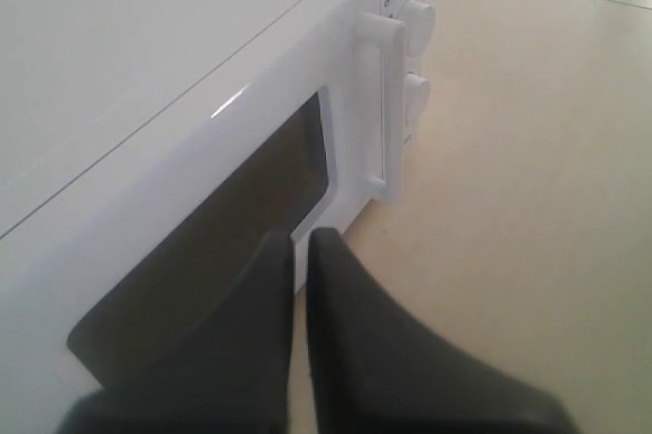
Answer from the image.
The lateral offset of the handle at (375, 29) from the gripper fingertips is 51mm right.
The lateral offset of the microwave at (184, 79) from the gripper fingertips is 70mm left.
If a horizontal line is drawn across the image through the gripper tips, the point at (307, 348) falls below it.
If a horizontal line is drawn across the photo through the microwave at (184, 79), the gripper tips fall below it.
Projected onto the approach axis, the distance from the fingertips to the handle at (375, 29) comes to 287mm.
